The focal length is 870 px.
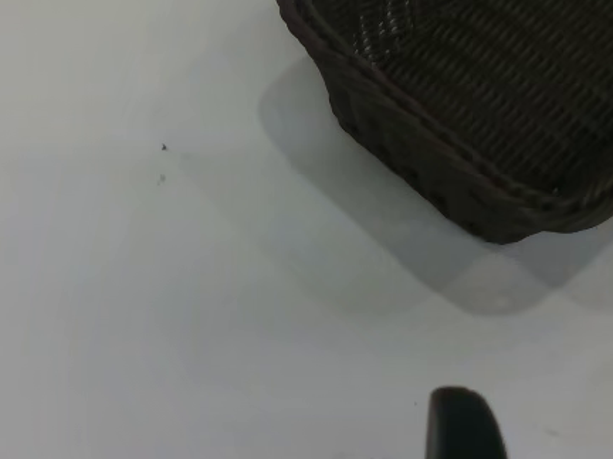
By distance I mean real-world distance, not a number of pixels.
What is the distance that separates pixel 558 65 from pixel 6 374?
0.36 meters

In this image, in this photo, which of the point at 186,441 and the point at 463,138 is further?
the point at 463,138

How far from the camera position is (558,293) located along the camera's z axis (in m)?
0.46

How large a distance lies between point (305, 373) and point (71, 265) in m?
0.14

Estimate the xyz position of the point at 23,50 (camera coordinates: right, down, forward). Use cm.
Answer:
(-17.4, -11.0, 53.9)

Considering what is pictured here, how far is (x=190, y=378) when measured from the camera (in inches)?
17.09

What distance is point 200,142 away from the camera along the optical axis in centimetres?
50.6

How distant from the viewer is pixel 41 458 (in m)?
0.41

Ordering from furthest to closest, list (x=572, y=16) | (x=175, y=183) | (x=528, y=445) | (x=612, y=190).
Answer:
(x=572, y=16) > (x=175, y=183) > (x=528, y=445) > (x=612, y=190)

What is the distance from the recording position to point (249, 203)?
1.595 ft

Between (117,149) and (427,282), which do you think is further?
(117,149)

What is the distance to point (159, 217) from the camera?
0.48 m

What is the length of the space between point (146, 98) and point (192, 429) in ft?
0.68

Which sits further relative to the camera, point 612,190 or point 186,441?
point 186,441

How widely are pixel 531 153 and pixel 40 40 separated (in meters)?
0.30

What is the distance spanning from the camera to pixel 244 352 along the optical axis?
0.44 metres

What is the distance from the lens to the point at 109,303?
455mm

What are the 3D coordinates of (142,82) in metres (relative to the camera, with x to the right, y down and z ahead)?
(-0.099, -0.089, 0.527)

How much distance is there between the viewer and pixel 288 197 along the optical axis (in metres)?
0.49

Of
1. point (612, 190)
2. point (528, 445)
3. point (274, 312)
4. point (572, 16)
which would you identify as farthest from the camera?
point (572, 16)

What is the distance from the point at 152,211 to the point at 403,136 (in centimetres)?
15.6

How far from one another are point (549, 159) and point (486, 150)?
3.5 cm

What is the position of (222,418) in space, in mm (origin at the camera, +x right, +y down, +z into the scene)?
(-41, 93, 424)
